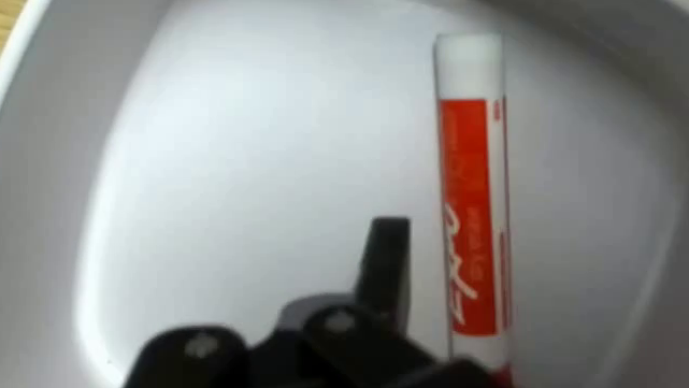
Q1. Work out how far the point at (560, 290) is from the camera's viewpoint. (Unit: centimetres)
A1. 22.6

Q2. Is the point at (112, 297) nearer than 18 cm to the camera or not? True or false?
A2. false

Q3. Check if the point at (276, 169) is closer to camera than the point at (403, 372). True or false?
A3. false

Q4. If I'm looking through this camera, how far away is the point at (120, 365)? (Unit: centimetres)
A4. 24.3

Q5. What distance separates the point at (443, 273) from the camera? (Unit: centimetres)
A5. 23.0

Q6. Depth reading at the point at (68, 236)? (Unit: centimetres)
A6. 23.4

